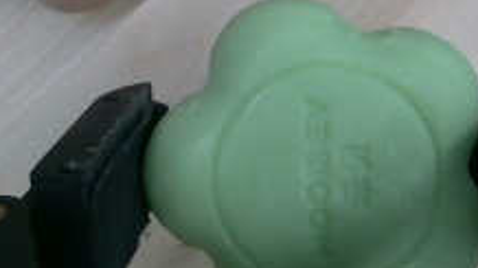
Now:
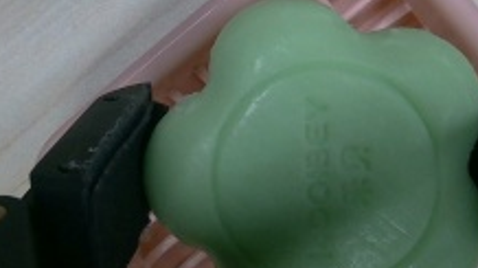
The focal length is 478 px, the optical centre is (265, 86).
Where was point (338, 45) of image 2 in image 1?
moved
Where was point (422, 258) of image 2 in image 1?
moved
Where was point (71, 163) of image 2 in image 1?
on the gripper
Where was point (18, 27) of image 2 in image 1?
out of view
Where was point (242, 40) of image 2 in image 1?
moved
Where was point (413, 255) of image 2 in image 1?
moved
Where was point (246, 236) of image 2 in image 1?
moved
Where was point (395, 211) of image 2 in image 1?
moved
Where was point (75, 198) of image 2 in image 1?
on the gripper
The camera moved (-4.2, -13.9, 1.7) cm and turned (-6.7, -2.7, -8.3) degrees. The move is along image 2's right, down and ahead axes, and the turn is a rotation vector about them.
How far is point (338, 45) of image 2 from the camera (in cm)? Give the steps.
Same point in image 1: it moved, so can't triangulate
Depth ≈ 7.8 cm
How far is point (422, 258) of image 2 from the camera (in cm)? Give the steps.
Same point in image 1: it moved, so can't triangulate
Depth ≈ 8.2 cm
